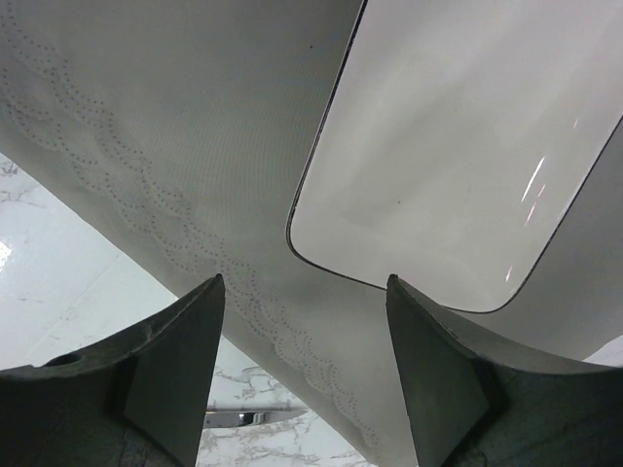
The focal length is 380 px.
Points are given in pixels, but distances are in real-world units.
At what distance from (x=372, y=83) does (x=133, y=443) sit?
0.657 ft

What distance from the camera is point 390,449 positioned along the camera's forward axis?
1.065 feet

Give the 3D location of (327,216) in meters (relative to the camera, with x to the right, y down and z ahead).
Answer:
(0.011, -0.011, 0.239)

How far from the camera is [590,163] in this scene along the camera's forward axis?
0.243 meters

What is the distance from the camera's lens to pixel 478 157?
236 millimetres

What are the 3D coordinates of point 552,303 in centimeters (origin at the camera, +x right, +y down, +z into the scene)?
(18.2, 5.2, 28.3)

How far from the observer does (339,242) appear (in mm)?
246

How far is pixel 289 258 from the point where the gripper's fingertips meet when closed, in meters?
0.105

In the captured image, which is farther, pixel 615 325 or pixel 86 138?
pixel 615 325

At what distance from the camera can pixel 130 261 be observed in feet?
0.845

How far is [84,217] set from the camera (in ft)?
0.773

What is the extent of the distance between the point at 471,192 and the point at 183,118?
0.183m

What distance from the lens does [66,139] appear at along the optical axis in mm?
221

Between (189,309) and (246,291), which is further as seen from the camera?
(246,291)

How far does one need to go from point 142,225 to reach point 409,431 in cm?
26.6

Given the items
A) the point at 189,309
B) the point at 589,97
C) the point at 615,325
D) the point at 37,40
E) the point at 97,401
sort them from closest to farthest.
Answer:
the point at 97,401, the point at 189,309, the point at 37,40, the point at 589,97, the point at 615,325

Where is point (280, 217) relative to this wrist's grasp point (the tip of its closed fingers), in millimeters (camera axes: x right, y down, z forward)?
(-16, -32, 95)

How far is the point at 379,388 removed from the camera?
300mm

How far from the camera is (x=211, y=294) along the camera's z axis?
0.130 m

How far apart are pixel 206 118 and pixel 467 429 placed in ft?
0.667

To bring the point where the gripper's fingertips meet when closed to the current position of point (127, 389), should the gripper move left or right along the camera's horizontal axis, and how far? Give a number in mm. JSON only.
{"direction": "left", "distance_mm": 32}

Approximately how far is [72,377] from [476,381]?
0.223 feet

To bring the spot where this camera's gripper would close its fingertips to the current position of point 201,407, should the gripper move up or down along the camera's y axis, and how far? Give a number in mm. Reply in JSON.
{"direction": "down", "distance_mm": 33}

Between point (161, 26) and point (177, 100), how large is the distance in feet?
0.127

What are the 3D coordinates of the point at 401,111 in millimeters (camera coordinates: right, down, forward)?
(54, -72, 221)

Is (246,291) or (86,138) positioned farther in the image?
(246,291)

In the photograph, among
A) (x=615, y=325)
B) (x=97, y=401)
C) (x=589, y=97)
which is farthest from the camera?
(x=615, y=325)
